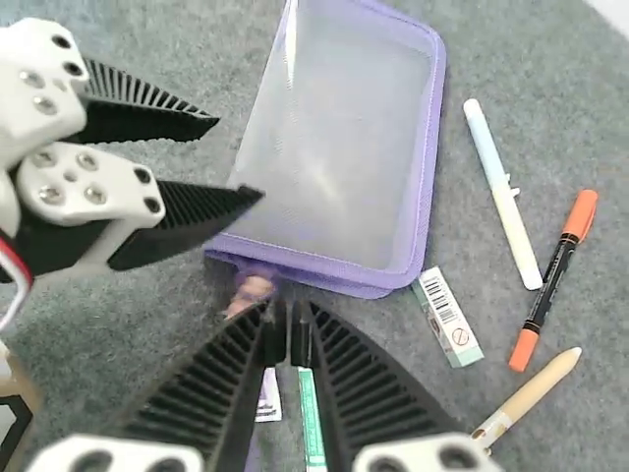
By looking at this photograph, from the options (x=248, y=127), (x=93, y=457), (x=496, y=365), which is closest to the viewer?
(x=93, y=457)

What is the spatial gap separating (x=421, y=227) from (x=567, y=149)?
14.1 cm

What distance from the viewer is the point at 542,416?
266 millimetres

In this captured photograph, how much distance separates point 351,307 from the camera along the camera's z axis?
0.889ft

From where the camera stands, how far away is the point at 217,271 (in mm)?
266

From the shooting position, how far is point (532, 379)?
0.268m

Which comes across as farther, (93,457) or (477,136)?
(477,136)

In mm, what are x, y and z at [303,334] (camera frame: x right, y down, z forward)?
(-6, 26, 117)

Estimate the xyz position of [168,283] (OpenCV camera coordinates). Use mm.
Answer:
(-91, 27, 260)

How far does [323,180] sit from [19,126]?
0.675 ft

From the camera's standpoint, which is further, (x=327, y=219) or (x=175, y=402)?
(x=327, y=219)

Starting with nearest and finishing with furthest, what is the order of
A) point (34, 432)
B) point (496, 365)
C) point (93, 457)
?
point (93, 457), point (34, 432), point (496, 365)

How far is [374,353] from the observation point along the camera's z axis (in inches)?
4.04

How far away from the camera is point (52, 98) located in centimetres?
11.3

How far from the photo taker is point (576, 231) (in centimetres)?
29.9

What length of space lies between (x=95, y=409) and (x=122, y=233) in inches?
6.08

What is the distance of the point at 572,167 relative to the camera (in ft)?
1.072

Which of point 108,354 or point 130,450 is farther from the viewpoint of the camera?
point 108,354

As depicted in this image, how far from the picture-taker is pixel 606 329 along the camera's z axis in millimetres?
290

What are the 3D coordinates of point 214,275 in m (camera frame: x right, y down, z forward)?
(-0.065, 0.023, 0.265)

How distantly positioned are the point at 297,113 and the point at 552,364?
0.756 feet

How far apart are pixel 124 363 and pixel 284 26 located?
255 millimetres

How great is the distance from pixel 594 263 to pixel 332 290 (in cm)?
18.3
